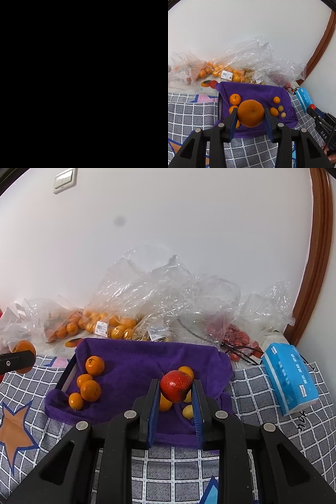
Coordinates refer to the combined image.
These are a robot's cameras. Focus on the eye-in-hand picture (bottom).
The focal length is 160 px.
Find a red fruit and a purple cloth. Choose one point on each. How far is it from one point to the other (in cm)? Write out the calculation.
Red fruit: pixel (175, 386), depth ≈ 10.7 cm
Purple cloth: pixel (131, 359), depth ≈ 35.4 cm
Gap in the image plane ≈ 10.1 cm
Depth gap = 35.4 − 10.7 = 24.7 cm
Total distance = √(gap in the image plane² + depth gap²) = √(10.1² + 24.7²) = 26.7 cm
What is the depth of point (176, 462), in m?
0.199
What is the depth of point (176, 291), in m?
0.325
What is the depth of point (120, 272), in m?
0.333
